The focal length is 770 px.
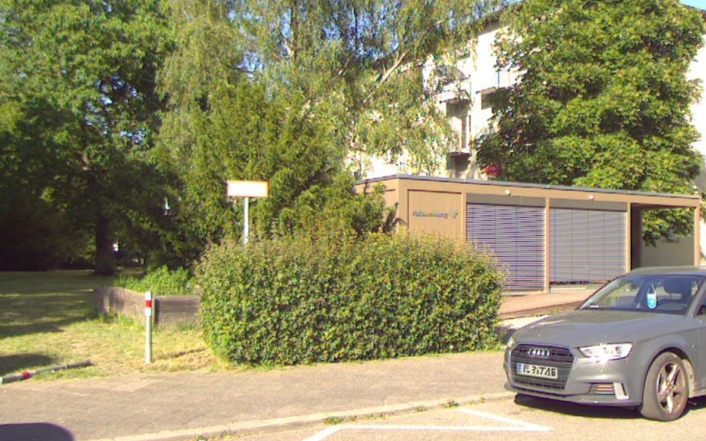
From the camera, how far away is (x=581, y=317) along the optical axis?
290 inches

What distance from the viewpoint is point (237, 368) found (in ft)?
32.1

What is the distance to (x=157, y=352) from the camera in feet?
33.6

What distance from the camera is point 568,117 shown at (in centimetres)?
2832

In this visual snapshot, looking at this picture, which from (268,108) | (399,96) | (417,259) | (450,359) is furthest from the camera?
(399,96)

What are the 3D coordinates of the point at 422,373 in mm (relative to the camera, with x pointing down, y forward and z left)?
(1770, 9216, -837)

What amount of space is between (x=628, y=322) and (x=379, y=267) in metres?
4.59

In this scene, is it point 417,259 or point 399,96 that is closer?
point 417,259

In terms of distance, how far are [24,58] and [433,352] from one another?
28270 millimetres

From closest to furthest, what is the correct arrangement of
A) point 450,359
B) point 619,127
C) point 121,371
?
point 121,371 < point 450,359 < point 619,127

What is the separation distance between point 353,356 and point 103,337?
386 centimetres

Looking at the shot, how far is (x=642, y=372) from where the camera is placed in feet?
23.0

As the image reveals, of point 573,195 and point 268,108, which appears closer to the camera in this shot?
point 268,108

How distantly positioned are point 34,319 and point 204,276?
4.91 metres

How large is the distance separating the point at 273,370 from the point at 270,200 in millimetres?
7495

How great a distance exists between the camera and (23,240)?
48417 mm

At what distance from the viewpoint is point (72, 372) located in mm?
9006

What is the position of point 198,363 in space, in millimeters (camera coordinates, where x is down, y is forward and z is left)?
(1757, 9850, 1969)

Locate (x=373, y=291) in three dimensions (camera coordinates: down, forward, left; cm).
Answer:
(98, 1099, -29)

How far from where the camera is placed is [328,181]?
56.5 feet

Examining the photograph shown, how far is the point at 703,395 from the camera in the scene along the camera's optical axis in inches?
321

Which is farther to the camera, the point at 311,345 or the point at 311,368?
the point at 311,345

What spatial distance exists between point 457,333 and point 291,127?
698 cm
